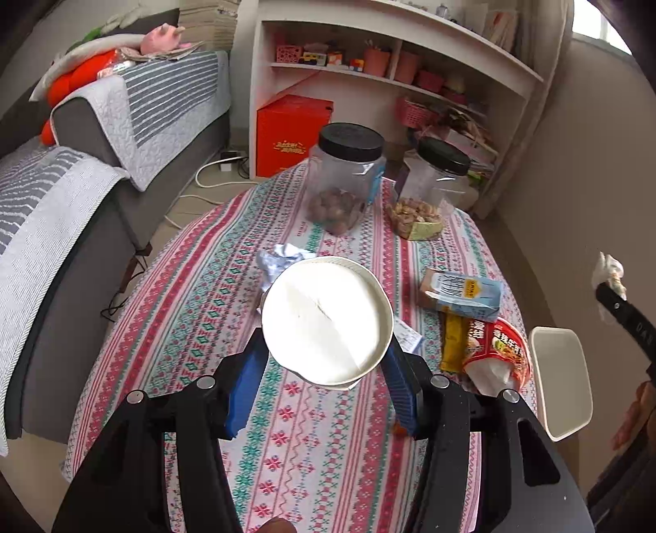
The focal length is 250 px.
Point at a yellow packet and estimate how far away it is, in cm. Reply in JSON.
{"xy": [453, 345], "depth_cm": 29.2}
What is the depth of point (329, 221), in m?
0.397
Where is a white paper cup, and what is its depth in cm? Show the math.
Position in the image: (326, 316)
Endpoints: (276, 280), (380, 361)
Span in the image = √((380 - 276)² + (361 - 280)²) = 132 px
Real span ≈ 5.3 cm
Distance = focal length × real span / span in the image = 250 × 5.3 / 132 = 10.0 cm
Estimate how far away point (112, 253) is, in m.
0.460
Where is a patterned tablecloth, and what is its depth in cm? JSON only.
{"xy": [287, 443], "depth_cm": 20.8}
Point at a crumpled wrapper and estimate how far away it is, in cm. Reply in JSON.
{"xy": [279, 260], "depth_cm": 24.8}
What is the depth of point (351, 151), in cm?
29.4
